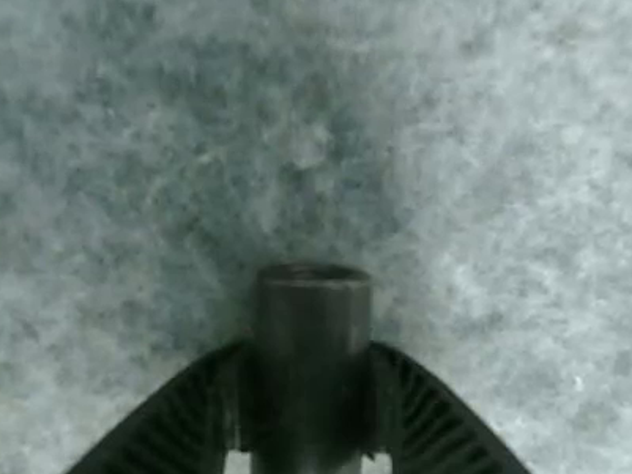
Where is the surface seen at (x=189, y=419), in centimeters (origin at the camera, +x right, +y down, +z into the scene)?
(-1.8, 2.6, 10.1)

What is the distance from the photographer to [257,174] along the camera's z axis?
0.125 meters

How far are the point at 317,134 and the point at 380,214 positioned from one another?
0.060ft

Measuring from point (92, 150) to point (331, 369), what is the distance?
2.19 inches

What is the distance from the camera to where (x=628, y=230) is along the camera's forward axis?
0.424ft

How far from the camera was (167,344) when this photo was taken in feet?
0.413

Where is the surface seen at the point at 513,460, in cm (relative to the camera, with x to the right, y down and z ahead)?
(2.6, 2.9, 9.2)

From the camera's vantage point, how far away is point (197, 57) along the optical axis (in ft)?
0.406

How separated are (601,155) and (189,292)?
0.078 meters

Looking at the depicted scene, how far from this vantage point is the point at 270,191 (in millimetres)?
125

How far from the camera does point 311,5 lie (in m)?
0.124

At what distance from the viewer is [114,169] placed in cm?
12.4

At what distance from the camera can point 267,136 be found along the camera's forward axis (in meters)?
0.125

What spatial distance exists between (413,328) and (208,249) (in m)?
0.039

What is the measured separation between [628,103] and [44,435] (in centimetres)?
11.9

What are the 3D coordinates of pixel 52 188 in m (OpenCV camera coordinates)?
(-0.045, -0.008, 0.124)

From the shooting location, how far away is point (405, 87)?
0.126m

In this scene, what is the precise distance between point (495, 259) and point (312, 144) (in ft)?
0.129
